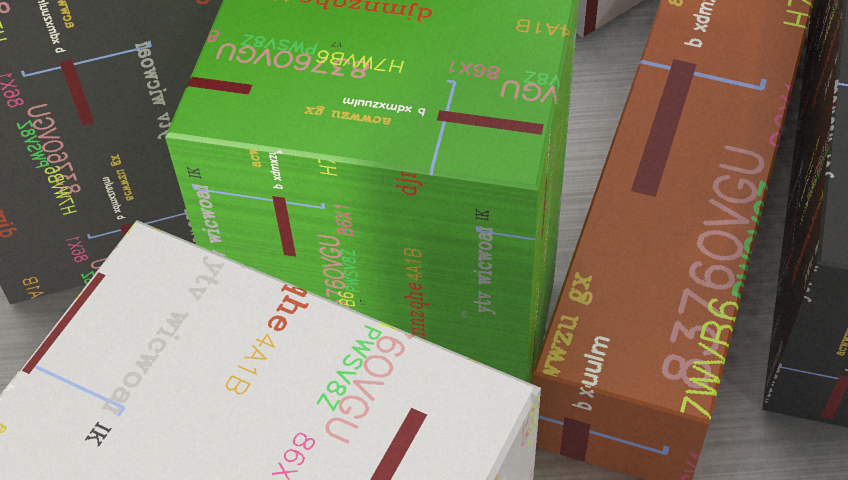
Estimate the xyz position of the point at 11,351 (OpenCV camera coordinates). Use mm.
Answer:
(-121, 33, 381)

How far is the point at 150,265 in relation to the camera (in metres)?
0.192

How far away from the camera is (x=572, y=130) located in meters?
0.424

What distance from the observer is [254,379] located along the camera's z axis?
0.591 ft

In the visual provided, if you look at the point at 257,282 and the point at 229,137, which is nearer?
the point at 257,282

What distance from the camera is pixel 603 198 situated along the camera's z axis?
0.357 m

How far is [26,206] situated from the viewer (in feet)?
1.177

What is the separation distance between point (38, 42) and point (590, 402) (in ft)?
0.532

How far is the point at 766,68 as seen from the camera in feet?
1.259

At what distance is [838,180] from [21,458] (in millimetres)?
216

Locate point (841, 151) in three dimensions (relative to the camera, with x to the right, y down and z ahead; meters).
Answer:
(0.104, -0.022, 0.323)

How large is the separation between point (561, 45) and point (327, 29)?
51 mm

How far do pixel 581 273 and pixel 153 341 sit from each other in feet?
0.582

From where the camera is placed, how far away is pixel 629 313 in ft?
1.099

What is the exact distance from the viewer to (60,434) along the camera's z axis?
6.93 inches

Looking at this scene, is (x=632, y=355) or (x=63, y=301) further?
(x=63, y=301)

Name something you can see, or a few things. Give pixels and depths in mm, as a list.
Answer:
- box [389,159]: 260 mm

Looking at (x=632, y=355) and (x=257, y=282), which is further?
(x=632, y=355)
